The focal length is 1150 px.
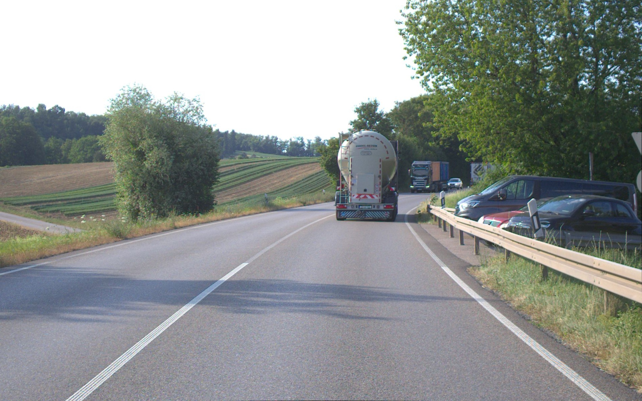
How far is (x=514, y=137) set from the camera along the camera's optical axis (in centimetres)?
4246

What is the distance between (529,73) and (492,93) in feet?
11.1

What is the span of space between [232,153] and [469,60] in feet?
85.7

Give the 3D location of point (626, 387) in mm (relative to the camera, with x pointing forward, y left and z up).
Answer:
(8986, -2415, -1490)

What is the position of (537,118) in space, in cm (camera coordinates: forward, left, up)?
(4112, -784, 278)

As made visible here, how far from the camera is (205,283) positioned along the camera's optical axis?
56.8 ft

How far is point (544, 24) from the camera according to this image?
39.3m

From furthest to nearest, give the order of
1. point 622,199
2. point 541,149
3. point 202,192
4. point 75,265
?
point 202,192, point 541,149, point 622,199, point 75,265

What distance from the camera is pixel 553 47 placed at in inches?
1685

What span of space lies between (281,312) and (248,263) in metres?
8.03

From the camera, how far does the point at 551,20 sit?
130 feet

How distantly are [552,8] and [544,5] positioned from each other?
4.72 feet

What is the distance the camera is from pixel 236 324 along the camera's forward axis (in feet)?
40.9

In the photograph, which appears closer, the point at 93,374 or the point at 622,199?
the point at 93,374

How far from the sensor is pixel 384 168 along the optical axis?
4723 centimetres

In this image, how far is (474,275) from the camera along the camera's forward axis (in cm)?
1968

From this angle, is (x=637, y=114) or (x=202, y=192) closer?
(x=637, y=114)

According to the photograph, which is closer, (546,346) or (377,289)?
(546,346)

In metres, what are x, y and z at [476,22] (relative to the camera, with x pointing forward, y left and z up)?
(43.83, -6.03, 6.60)

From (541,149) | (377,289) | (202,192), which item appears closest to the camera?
(377,289)

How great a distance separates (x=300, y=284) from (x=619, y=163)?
2668 centimetres

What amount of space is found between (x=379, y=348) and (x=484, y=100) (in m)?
33.5

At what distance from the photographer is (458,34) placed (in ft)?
150
